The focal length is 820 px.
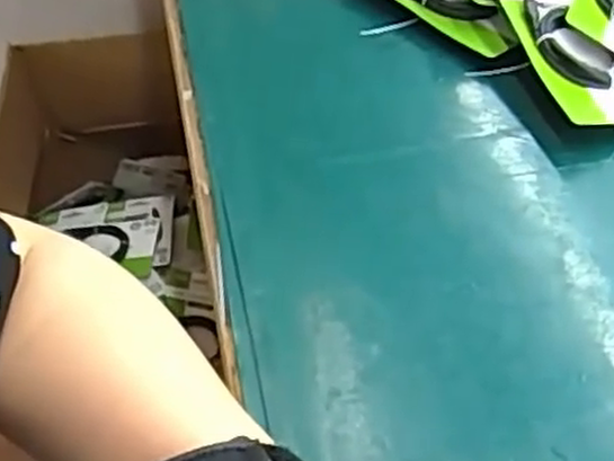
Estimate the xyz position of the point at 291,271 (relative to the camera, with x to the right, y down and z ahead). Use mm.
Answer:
(-8, 25, 506)

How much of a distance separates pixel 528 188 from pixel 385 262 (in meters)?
0.112

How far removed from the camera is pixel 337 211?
0.533 metres

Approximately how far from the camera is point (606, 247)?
0.492m

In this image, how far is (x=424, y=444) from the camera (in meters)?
0.411

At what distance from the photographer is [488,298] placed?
469 millimetres

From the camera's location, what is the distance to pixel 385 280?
1.608 ft

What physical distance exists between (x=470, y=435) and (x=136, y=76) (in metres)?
0.939

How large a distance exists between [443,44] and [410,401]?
0.327m

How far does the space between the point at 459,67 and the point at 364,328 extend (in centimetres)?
25.9

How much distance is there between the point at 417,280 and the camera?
0.486 meters

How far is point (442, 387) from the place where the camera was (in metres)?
0.434

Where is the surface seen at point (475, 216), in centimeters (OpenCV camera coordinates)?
(10.8, -0.9, 51.6)

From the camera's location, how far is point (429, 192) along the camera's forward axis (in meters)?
0.536

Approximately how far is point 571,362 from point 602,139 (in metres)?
0.205

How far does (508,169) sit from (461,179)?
0.034 m

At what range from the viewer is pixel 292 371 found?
0.455 meters

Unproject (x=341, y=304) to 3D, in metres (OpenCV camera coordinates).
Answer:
(0.021, 0.044, 0.482)
